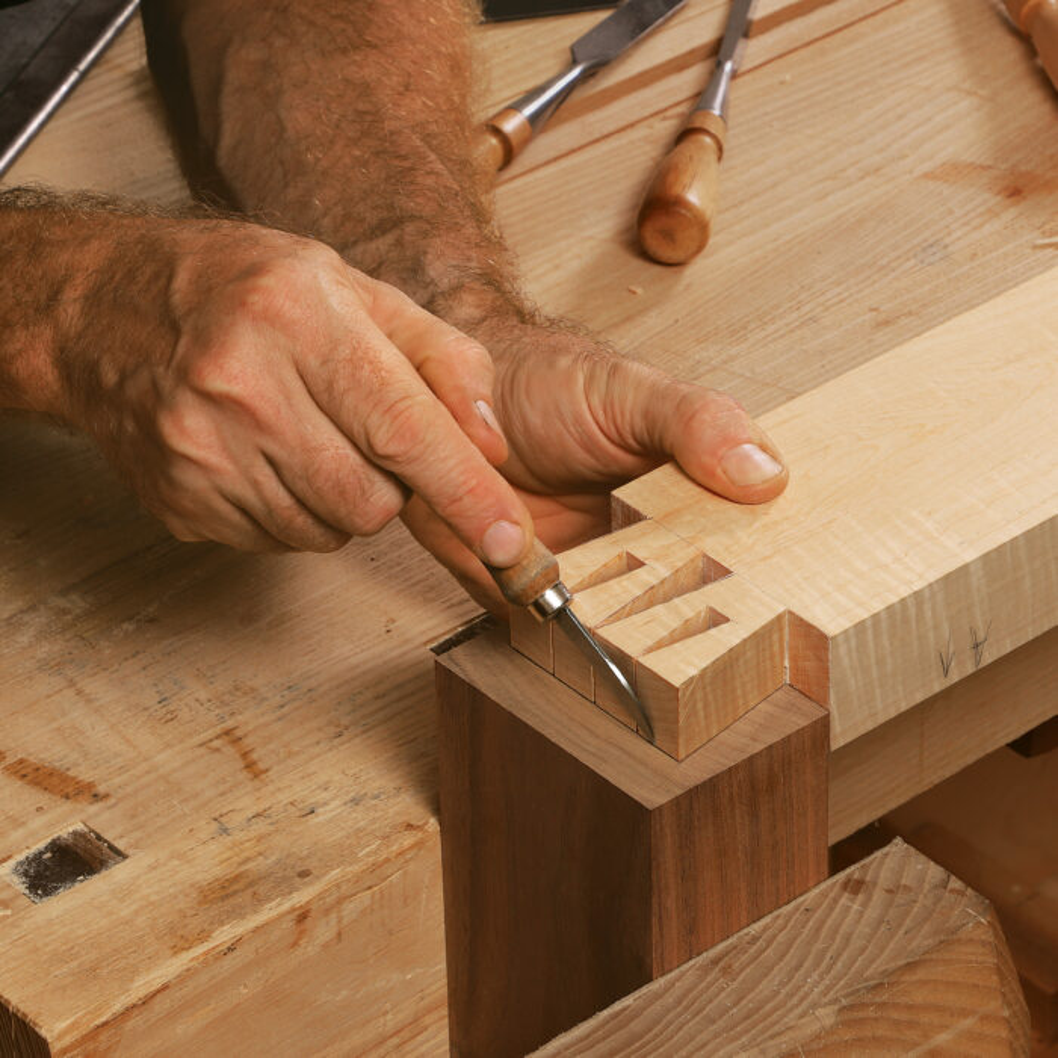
Operator: Distance, the spot at pixel <310, 433> to the blond wood board at <833, 977>? Roughly is fine.
Robot: around 25 centimetres
Operator: Along the viewing direction, how far away is the blond wood board at <833, 977>? Roughly is fine.
Robot: around 61 centimetres
Operator: For this image, determine the depth of the spot at pixel <588, 662>. Roughly is fine.
Robot: around 67 centimetres
Operator: Tell me the distance between the camera and the spot at pixel <310, 433>. Roughly is fine.
Robot: around 73 centimetres
Operator: depth of the spot at pixel <79, 835>
Roughly is fine.
Robot: around 71 centimetres
